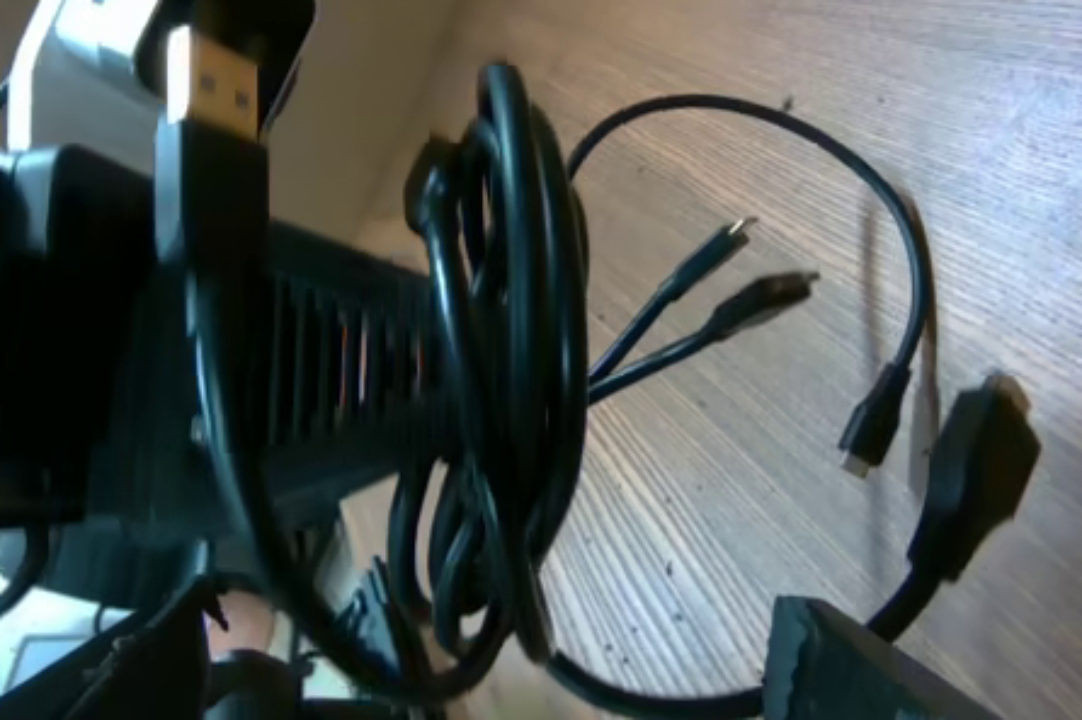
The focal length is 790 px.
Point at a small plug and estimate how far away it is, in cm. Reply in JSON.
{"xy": [877, 415], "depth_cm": 29.7}
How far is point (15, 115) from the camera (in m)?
0.16
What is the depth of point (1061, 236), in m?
0.26
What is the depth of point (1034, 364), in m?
0.26
